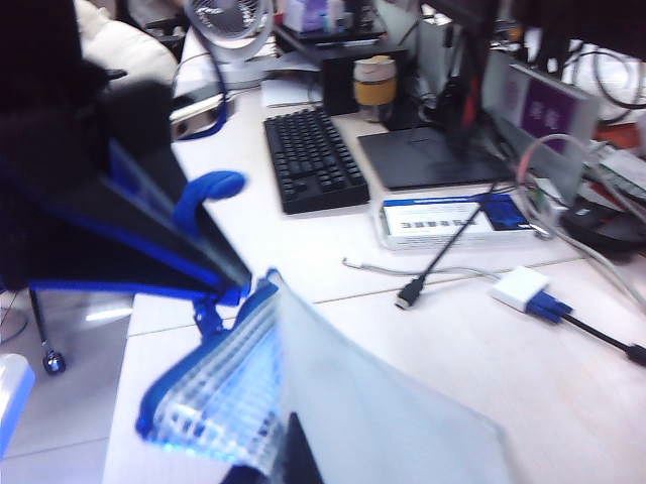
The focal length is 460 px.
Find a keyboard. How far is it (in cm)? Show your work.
Position in the image: (319, 176)
Endpoints: (275, 170), (349, 153)
Apparent span = √((349 - 275)² + (170 - 153)²) = 76 px
True span ≈ 12.6 cm
Distance = focal length × true span / apparent span = 460 × 12.6 / 76 = 76.3 cm
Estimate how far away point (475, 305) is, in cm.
51.0
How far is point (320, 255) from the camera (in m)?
0.599
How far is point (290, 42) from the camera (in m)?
1.195
